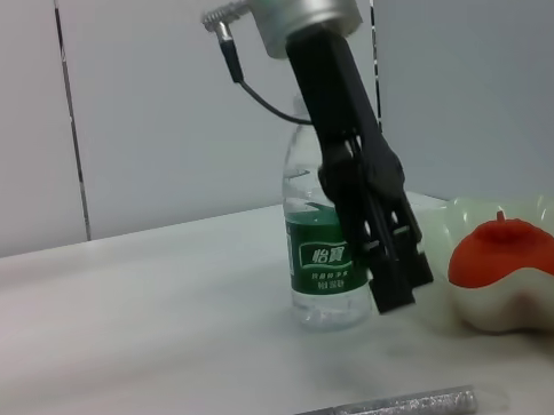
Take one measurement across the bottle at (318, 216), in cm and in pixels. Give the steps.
Actual size ≈ 15.2 cm
Opposite edges: (306, 126), (335, 329)
Apparent size = √((335 − 306)² + (329 − 126)²) = 205 px
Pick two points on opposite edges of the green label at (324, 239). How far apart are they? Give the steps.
Actual size ≈ 6.4 cm
Opposite edges: (321, 209), (331, 294)
Apparent size = √((331 − 321)² + (294 − 209)²) = 86 px
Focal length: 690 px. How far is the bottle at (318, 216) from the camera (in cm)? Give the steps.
Depth = focal length × actual size / apparent size = 690 × 15.2 / 205 = 51.2 cm
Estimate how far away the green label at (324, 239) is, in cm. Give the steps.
Depth = focal length × actual size / apparent size = 690 × 6.4 / 86 = 51.3 cm
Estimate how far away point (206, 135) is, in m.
0.909
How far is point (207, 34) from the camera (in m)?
0.893
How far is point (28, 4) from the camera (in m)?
0.797
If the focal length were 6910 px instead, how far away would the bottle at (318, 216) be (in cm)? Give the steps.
Depth = focal length × actual size / apparent size = 6910 × 15.2 / 205 = 512.4 cm
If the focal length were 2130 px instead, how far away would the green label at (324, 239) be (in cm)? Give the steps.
Depth = focal length × actual size / apparent size = 2130 × 6.4 / 86 = 158.5 cm
